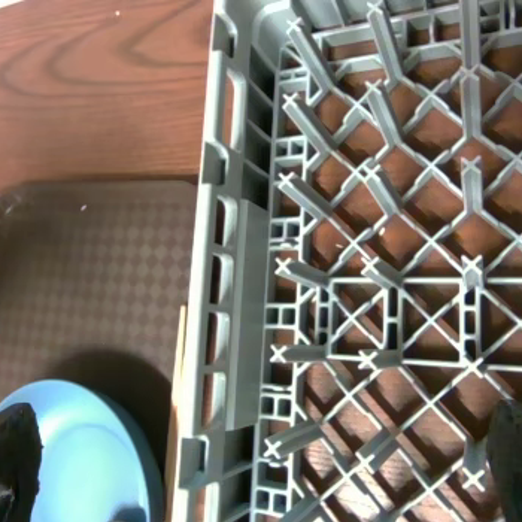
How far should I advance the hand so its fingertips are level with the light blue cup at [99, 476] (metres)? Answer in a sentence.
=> Along the tool axis, the light blue cup at [99, 476] sits beyond the tool tip by 0.233 metres.
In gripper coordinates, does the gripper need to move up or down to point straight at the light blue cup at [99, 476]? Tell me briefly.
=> You'd move down.
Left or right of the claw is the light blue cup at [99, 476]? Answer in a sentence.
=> The side of the gripper that the light blue cup at [99, 476] is on is the left.
